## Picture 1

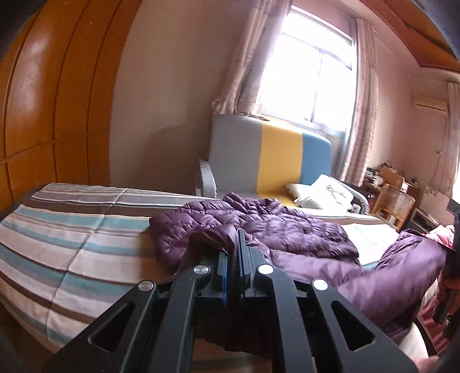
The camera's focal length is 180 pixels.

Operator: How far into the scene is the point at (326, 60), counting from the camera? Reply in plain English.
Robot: Maybe 50.7 inches.
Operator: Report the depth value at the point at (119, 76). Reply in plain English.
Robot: It's roughly 41.8 inches from the lens.
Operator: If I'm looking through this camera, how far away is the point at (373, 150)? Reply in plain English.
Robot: Somewhere near 66.7 inches.
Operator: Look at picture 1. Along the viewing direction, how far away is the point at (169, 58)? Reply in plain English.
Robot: 43.2 inches from the camera.
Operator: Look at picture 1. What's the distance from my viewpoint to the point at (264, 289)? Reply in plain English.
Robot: Roughly 2.7 inches.
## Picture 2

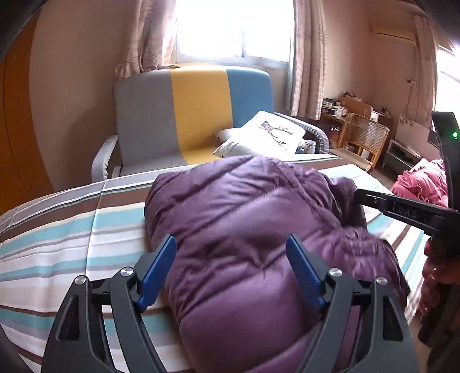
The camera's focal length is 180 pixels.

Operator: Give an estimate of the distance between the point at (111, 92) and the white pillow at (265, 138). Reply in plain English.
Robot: approx 44.3 inches
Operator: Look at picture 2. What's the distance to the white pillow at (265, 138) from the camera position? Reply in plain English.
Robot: Maybe 31.3 inches.
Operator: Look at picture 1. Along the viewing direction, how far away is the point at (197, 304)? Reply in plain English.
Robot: Approximately 2.6 inches.
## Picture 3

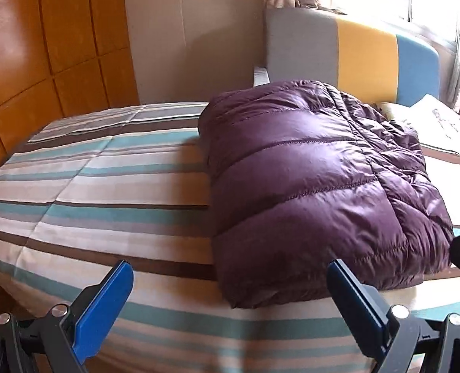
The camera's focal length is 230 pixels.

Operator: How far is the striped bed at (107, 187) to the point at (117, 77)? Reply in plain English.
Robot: 49.2 inches or so.
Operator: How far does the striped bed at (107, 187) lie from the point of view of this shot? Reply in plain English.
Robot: About 12.4 inches from the camera.
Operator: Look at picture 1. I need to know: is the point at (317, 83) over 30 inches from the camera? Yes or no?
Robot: yes
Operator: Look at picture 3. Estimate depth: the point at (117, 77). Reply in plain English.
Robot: I'd estimate 48.2 inches.
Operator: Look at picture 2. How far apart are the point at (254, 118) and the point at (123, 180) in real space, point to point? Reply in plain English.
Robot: Looks like 30.8 inches.
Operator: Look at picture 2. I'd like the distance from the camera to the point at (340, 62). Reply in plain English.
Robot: Looks like 53.5 inches.
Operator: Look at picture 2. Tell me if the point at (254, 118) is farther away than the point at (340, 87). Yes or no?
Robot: no
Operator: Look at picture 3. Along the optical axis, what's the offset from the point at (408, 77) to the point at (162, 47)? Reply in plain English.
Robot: The point at (162, 47) is 14.3 inches farther back.
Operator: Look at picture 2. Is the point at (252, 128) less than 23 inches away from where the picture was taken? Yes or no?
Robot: no
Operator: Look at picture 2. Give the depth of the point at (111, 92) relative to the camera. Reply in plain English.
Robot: It's about 35.8 inches away.
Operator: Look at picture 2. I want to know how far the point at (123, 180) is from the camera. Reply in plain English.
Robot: I'd estimate 16.2 inches.
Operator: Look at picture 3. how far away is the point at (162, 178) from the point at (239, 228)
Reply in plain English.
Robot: Close to 7.6 inches.
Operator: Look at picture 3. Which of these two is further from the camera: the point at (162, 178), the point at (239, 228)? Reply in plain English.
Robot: I think the point at (162, 178).
